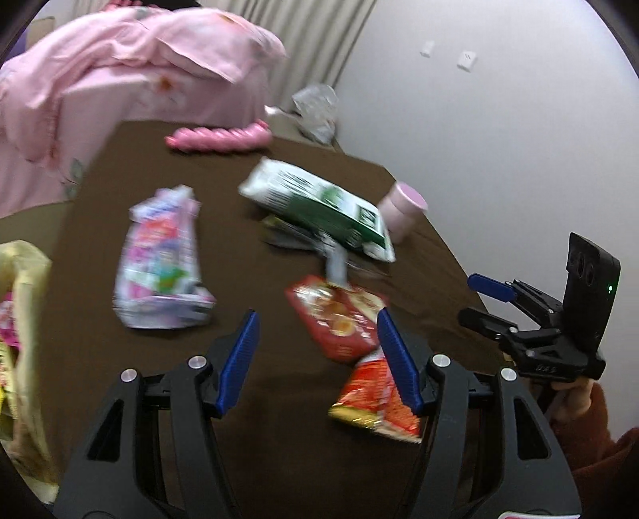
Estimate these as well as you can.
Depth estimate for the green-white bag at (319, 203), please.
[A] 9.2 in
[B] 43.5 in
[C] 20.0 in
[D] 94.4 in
A

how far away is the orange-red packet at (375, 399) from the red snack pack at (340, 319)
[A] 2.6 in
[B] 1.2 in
A

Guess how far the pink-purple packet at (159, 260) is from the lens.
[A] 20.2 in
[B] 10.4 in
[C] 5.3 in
C

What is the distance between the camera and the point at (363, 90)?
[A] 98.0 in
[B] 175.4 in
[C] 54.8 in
C

